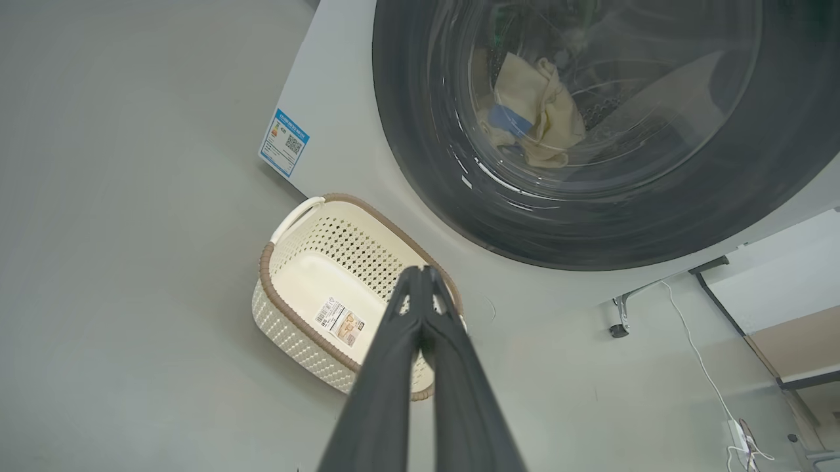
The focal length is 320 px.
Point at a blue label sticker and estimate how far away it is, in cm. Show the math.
Position in the image: (287, 139)
Edges: (266, 134), (301, 152)
Apparent size = sqrt((301 - 266)^2 + (152 - 134)^2) = 39 px
Physical size ≈ 6.9 cm
Depth = focal length * physical size / apparent size = 320 * 6.9 / 39 = 56.6 cm
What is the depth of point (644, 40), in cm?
35.4
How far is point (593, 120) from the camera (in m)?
0.448
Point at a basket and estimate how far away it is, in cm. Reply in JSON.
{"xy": [339, 253], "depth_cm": 57.8}
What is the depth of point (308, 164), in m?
0.552
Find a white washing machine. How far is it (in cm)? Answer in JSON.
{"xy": [698, 168], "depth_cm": 34.7}
